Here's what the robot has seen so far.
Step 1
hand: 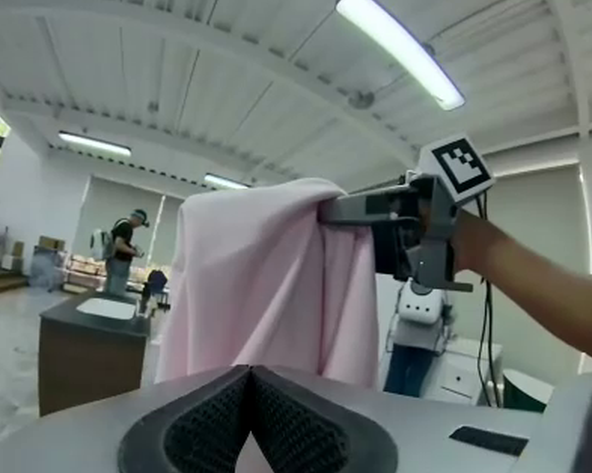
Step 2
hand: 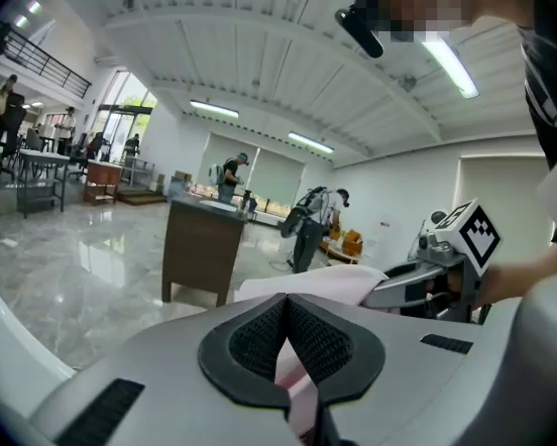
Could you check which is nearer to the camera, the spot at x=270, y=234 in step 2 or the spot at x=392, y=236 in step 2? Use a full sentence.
For the spot at x=270, y=234 in step 2 versus the spot at x=392, y=236 in step 2, closer to the camera is the spot at x=392, y=236 in step 2.
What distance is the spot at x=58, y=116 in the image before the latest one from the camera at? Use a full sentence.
Seen from the camera, the spot at x=58, y=116 in the image before the latest one lies at a depth of 1.95 m.
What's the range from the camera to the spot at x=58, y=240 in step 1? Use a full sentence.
The range from the camera to the spot at x=58, y=240 in step 1 is 3.02 m.
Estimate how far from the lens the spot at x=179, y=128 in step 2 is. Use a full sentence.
In camera coordinates, the spot at x=179, y=128 in step 2 has a depth of 4.05 m.
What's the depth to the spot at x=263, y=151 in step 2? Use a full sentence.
The camera's distance to the spot at x=263, y=151 in step 2 comes out to 4.72 m.
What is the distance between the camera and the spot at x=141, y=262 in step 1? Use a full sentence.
The scene depth at the spot at x=141, y=262 in step 1 is 4.16 m.
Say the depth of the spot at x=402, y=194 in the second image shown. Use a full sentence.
The estimated depth of the spot at x=402, y=194 in the second image shown from the camera is 2.49 m.
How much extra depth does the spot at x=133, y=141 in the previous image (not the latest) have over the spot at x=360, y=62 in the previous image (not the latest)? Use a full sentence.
The camera's distance to the spot at x=133, y=141 in the previous image (not the latest) is greater than its distance to the spot at x=360, y=62 in the previous image (not the latest) by 1.40 m.
